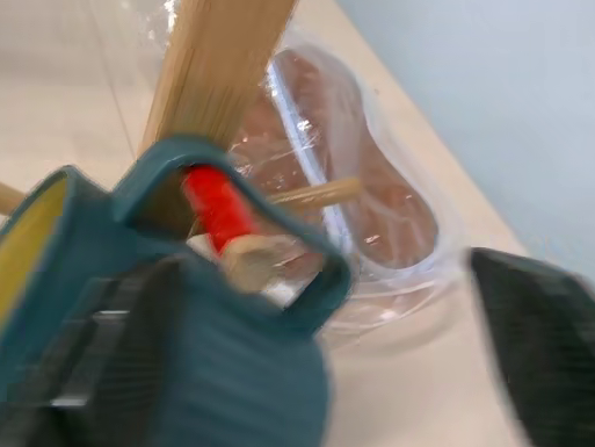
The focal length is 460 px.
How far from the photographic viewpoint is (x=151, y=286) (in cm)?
8.5

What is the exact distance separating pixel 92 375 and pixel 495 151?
23.83 inches

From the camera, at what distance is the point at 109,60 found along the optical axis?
371mm

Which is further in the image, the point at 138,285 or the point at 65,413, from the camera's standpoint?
the point at 138,285

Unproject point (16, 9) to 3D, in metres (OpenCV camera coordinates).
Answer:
(-0.237, -0.180, 0.370)

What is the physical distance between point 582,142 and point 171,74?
549 mm

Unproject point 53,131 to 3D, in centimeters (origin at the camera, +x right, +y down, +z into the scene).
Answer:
(-16.6, -6.3, 30.3)

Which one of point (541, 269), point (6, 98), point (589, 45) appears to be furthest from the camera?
point (589, 45)

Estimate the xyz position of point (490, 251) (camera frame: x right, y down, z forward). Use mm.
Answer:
(42, 6, 101)

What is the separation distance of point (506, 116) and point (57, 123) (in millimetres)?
506

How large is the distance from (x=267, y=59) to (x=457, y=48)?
23.34 inches

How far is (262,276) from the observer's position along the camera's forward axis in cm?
6.6

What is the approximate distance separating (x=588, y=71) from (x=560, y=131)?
68mm

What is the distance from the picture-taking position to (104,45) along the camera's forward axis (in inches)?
14.98

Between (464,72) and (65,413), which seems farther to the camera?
(464,72)

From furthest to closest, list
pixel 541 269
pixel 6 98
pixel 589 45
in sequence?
pixel 589 45 > pixel 6 98 > pixel 541 269

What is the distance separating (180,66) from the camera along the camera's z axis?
0.09 meters

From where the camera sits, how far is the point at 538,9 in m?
0.53

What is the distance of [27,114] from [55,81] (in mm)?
44

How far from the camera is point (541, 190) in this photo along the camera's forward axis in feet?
1.82

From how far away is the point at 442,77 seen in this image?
24.75 inches

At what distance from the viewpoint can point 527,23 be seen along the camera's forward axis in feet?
1.77
